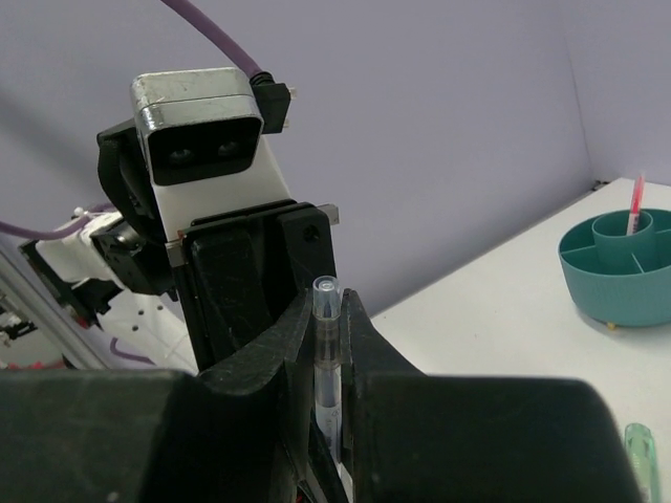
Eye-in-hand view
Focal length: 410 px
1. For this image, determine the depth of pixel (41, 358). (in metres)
Roughly 1.206m
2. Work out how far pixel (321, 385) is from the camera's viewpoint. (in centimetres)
Roughly 14.4cm
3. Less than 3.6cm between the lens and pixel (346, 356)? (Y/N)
N
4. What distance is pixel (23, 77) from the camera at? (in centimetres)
Roughly 54.5cm
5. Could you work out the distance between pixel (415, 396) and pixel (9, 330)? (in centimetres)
Roughly 142.0cm
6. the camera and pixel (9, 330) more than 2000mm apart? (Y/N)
N
